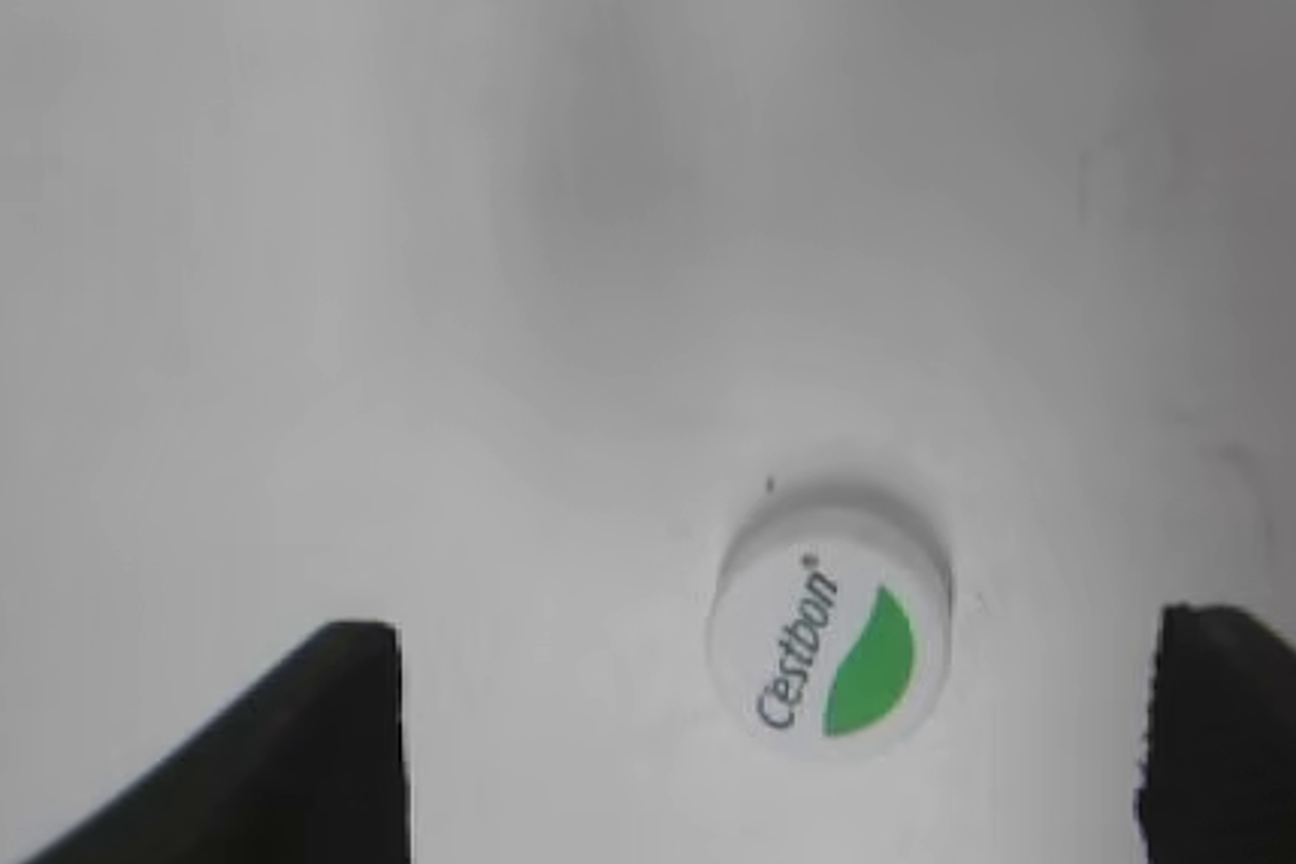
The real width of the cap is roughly 3.0 centimeters.
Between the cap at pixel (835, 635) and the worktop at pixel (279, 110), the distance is 9.6 centimeters.
